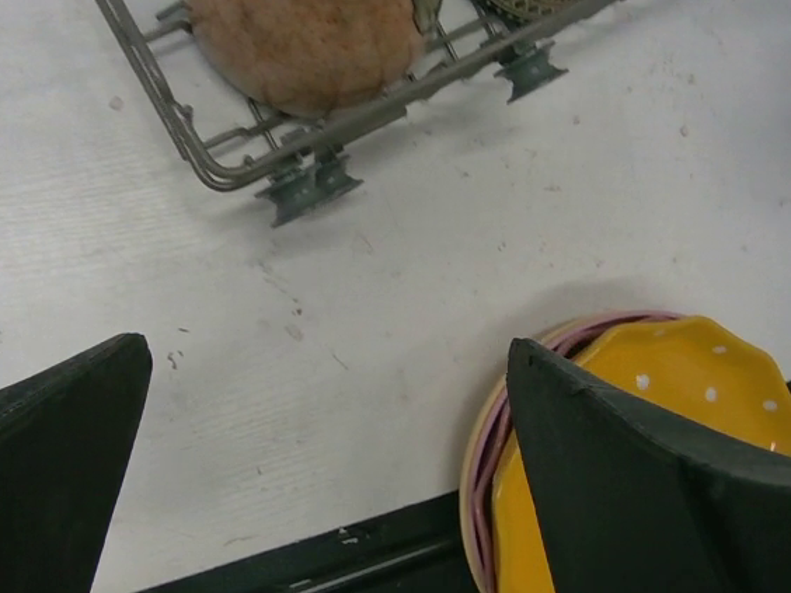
1. is the gripper left of the terracotta bowl located at 314,6?
[A] No [B] Yes
A
2. Which way along the image's horizontal axis does the yellow white-dotted plate located at 679,362 need to go to meet the terracotta bowl located at 314,6? Choose left or right.
[A] right [B] left
B
3. Does forward motion of 0.05 m put the gripper's fingertips on the far side of the point level with the yellow white-dotted plate located at 679,362?
[A] No [B] Yes
A
4. From the yellow white-dotted plate located at 679,362, which vertical direction in the image leads to the terracotta bowl located at 314,6? Choose up or down.
[A] down [B] up
B
5. Would the gripper fingertips overshoot the terracotta bowl located at 314,6 given a forward move of 0.1 m?
[A] Yes [B] No
B
